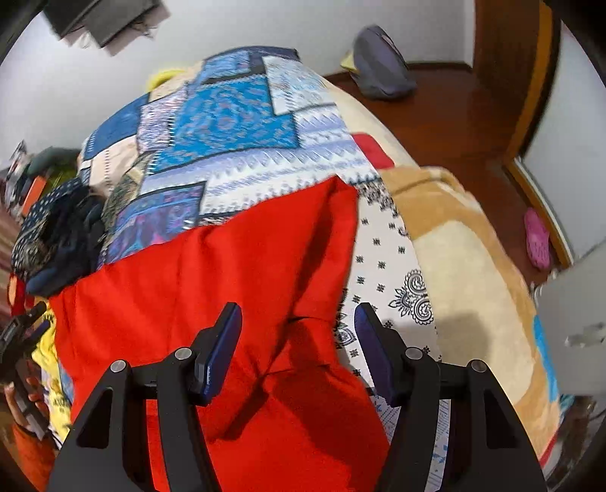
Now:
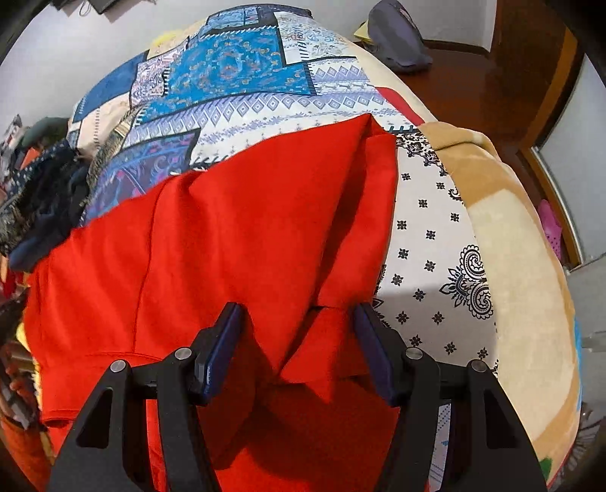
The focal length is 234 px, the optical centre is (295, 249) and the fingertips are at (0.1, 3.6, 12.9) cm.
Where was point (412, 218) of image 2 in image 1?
[367, 253]
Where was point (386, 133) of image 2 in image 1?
[350, 187]
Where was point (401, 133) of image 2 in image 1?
[366, 183]
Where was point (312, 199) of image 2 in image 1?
[291, 246]
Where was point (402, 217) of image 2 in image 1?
[360, 254]
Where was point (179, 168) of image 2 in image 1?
[192, 217]
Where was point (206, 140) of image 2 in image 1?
[212, 192]
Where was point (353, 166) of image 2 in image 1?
[322, 218]
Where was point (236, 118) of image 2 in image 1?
[235, 173]
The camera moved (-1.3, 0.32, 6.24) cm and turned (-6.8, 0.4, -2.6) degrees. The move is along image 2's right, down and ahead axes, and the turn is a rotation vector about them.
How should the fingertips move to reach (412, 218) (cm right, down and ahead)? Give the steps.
In image 1: (367, 253)
Lens distortion: too large to triangulate
Depth ≈ 13.9 cm
Right of the camera ≈ 7.7 cm
Down from the camera ≈ -2.1 cm
From the fingertips = (right, down, depth) - fingertips = (7.7, -2.1, 13.9) - (0.1, 3.6, 12.9) = (7.6, -5.7, 1.0) cm
If I closed now, would that point be between the fingertips? no
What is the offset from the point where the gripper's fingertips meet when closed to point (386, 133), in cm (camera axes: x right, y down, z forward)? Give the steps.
In image 1: (350, 187)
Lens distortion: too large to triangulate
Depth ≈ 15.1 cm
Right of the camera ≈ 6.9 cm
Down from the camera ≈ -8.8 cm
From the fingertips = (right, down, depth) - fingertips = (6.9, -8.8, 15.1) - (0.1, 3.6, 12.9) = (6.8, -12.4, 2.2) cm
If I closed now, would that point be between the fingertips? no
